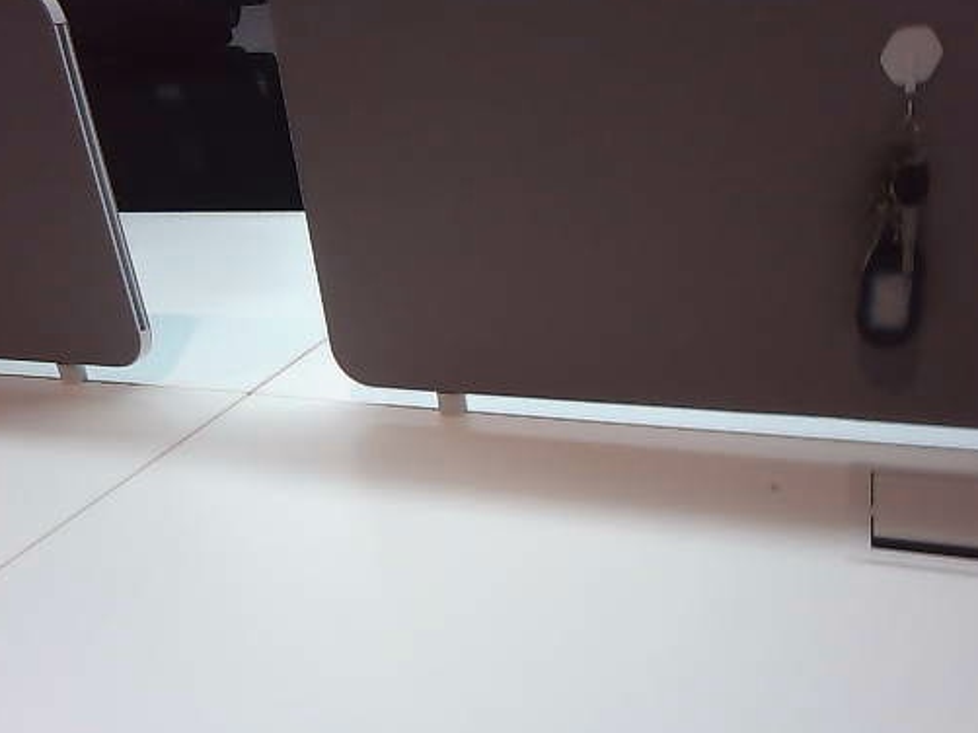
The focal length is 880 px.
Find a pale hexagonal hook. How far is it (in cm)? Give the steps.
Position in the image: (908, 55)
Opposite edges: (891, 35), (931, 75)
Apparent size = √((931 - 891)² + (75 - 35)²) = 57 px
Actual size ≈ 3.2 cm
Distance = focal length × actual size / apparent size = 880 × 3.2 / 57 = 49.4 cm
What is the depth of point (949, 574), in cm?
48.4
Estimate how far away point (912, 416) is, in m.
0.588
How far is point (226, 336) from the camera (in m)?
0.952
